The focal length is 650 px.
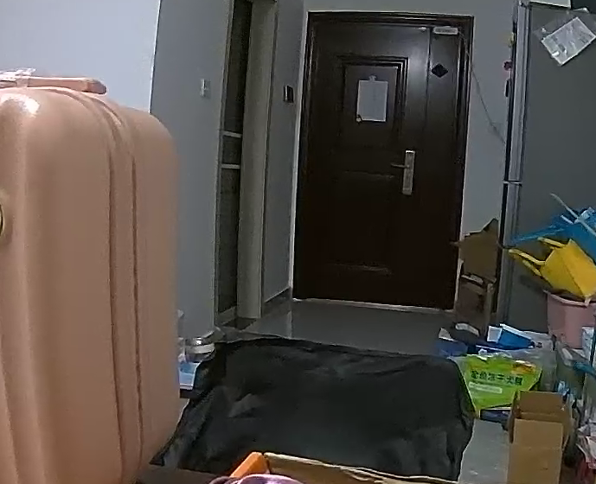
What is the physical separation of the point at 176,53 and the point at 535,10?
156.0 cm

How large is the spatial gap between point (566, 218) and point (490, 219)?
2.10 meters

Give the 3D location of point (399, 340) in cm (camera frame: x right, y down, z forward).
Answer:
(60.3, 58.5, 380.9)

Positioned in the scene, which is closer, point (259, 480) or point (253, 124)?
point (259, 480)

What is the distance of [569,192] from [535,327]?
61.5 cm

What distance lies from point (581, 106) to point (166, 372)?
262.6 cm

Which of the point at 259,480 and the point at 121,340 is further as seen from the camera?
the point at 121,340

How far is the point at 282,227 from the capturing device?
453.1 cm

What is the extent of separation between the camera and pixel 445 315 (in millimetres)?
4443

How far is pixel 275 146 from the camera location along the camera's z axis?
13.887 feet

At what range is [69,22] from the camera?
259.4 cm

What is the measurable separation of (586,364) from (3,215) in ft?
6.83

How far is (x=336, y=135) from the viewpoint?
462.6 cm

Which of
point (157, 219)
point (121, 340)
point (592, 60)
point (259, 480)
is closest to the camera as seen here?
point (259, 480)

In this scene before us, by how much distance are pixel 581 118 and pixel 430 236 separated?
205.0 cm

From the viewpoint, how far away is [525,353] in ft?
8.05

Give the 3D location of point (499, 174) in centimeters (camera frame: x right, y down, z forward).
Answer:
(139.3, -50.1, 438.0)

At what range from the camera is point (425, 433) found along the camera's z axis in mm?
1011

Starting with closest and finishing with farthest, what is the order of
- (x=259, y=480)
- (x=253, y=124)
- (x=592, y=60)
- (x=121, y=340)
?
(x=259, y=480) < (x=121, y=340) < (x=592, y=60) < (x=253, y=124)

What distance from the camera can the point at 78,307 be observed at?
0.937 feet

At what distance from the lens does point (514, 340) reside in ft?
8.35

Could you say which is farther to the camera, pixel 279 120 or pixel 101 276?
pixel 279 120

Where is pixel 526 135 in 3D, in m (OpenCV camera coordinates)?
(0.959, -0.480, 2.634)
